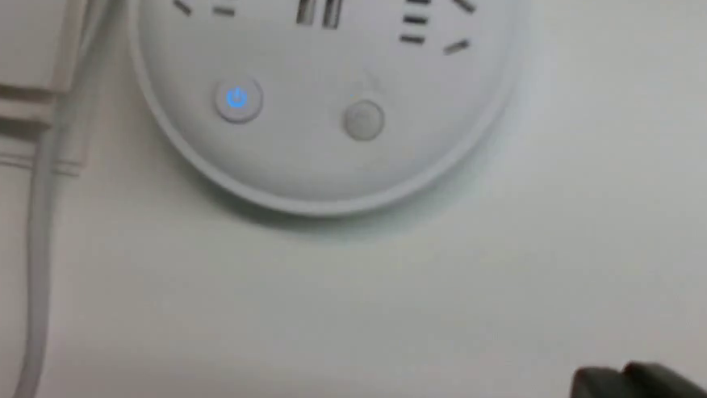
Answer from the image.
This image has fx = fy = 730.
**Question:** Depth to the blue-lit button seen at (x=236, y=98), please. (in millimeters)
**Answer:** 242

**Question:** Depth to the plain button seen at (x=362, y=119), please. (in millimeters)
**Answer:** 238

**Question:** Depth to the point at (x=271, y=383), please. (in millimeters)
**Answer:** 264

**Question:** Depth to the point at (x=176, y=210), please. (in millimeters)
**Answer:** 273

